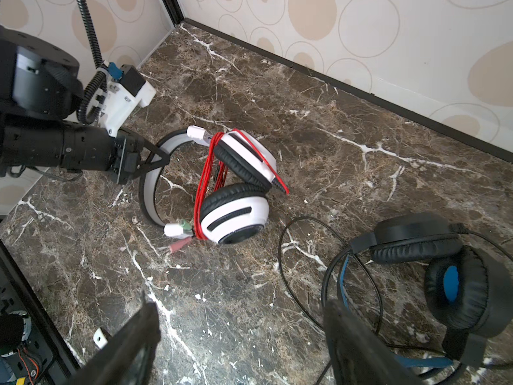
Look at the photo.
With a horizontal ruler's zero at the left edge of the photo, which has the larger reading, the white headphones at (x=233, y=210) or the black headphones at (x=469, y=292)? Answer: the black headphones
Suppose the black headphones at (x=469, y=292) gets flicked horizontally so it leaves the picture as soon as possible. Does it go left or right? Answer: right
